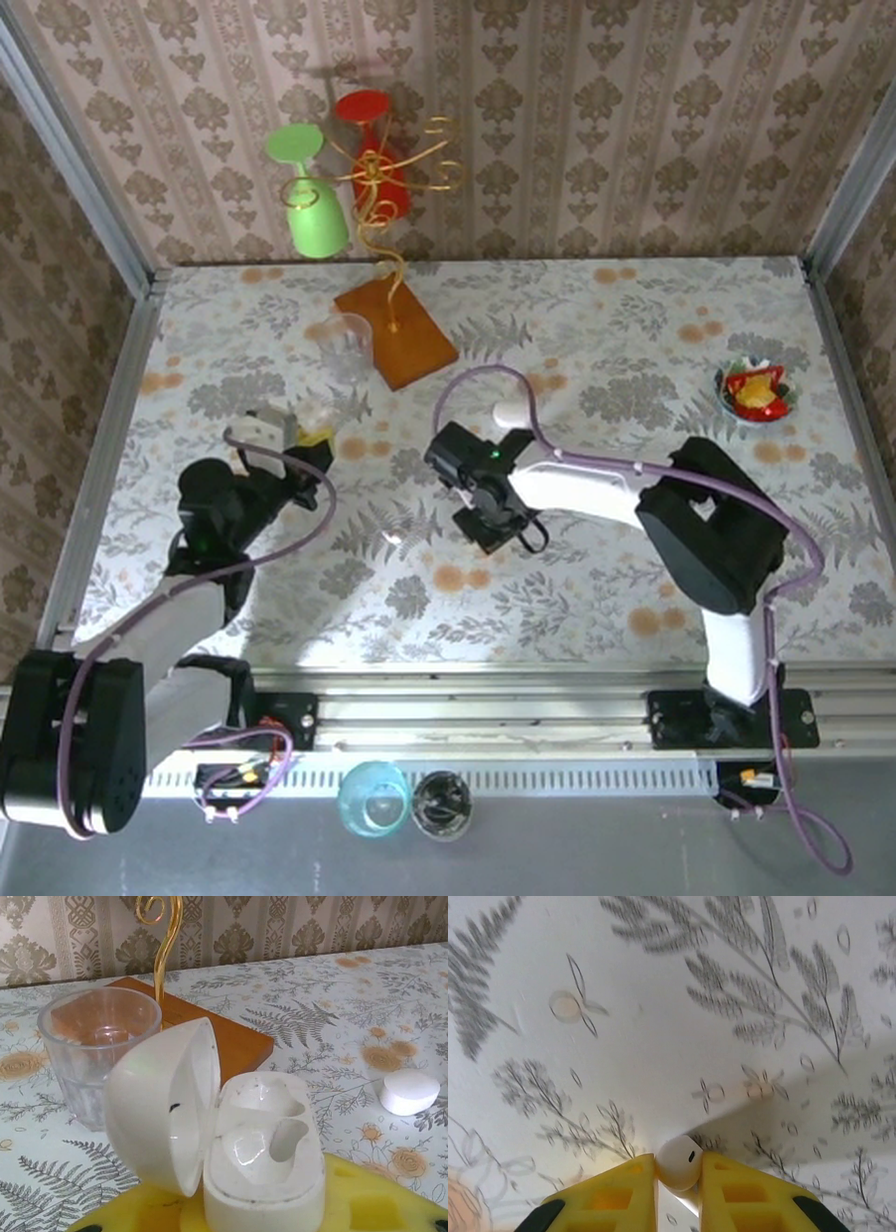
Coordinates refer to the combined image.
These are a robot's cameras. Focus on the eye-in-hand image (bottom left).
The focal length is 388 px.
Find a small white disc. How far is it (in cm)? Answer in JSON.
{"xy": [408, 1092], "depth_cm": 35.1}
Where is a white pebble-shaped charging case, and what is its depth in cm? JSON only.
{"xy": [263, 1179], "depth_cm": 6.1}
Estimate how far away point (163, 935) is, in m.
0.536
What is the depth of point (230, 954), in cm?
60.4
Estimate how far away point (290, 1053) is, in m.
0.422
